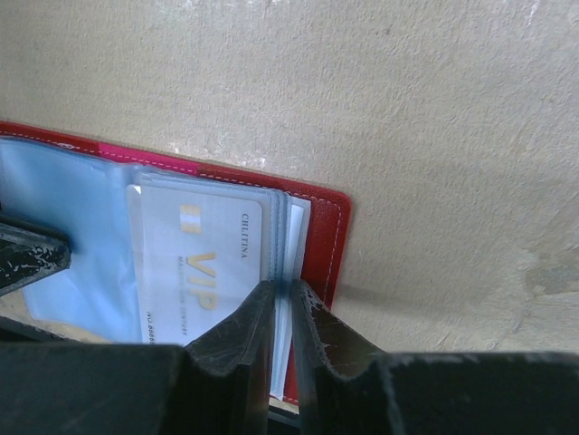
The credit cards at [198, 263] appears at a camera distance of 157 millimeters.
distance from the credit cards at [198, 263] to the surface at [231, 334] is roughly 74 millimeters
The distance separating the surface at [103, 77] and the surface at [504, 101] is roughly 135 millimeters.
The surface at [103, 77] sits 144 millimeters from the camera.
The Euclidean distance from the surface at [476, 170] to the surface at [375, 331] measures 73 millimeters.
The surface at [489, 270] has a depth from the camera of 133 millimeters.
